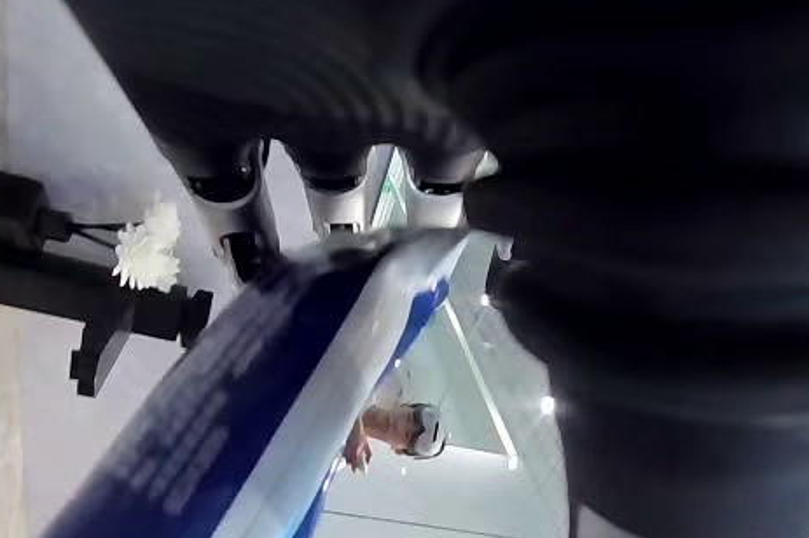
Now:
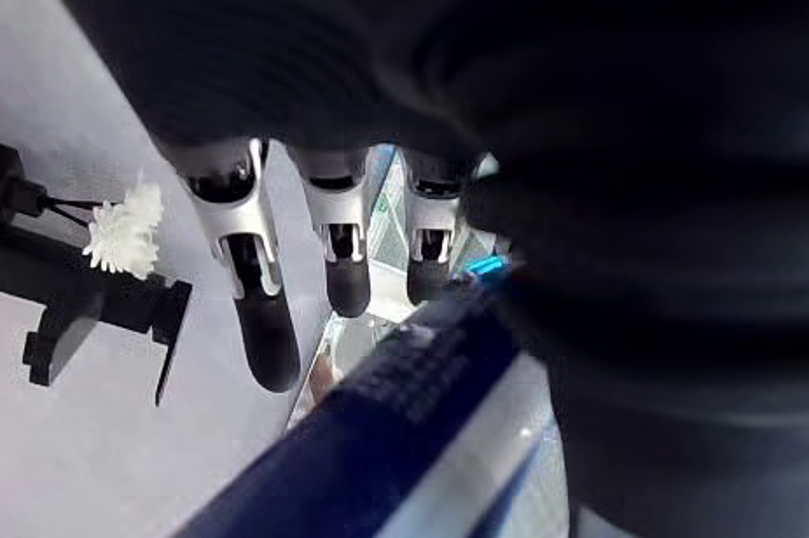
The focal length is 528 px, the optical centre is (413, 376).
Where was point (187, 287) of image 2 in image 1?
[208, 295]
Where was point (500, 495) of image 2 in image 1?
moved
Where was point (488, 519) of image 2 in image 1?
moved
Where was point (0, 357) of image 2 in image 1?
[45, 373]
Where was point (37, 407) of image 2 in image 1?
[81, 416]
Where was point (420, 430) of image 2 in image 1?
moved
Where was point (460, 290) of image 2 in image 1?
moved
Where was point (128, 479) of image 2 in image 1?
hidden
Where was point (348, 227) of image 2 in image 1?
on the gripper
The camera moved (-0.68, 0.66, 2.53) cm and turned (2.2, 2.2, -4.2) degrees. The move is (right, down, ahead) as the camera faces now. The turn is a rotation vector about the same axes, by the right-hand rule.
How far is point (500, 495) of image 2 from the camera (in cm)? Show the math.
In image 1: it moved, so can't triangulate
Depth by eye ≈ 7.9 cm
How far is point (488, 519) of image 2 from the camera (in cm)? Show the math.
In image 1: it moved, so can't triangulate
Depth by eye ≈ 7.7 cm
